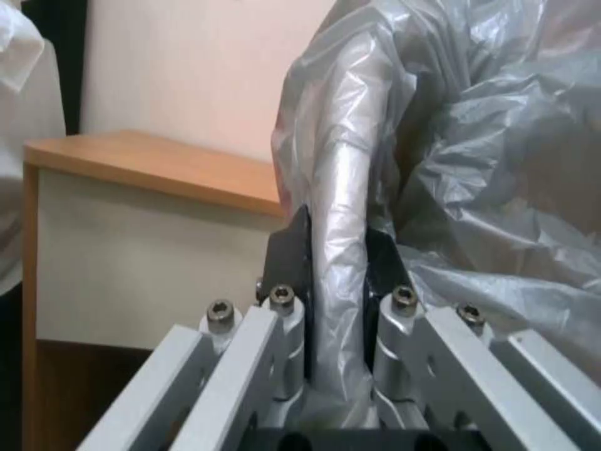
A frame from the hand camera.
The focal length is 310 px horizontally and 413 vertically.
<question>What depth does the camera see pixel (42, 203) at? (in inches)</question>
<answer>11.9 inches</answer>
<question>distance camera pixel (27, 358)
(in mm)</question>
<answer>330 millimetres</answer>
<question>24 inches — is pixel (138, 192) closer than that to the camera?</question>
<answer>yes</answer>
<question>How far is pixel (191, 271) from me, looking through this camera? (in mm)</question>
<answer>344 millimetres</answer>
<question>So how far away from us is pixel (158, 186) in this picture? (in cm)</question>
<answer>30.6 centimetres</answer>
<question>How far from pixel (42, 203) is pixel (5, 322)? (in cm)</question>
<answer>13.5 centimetres</answer>
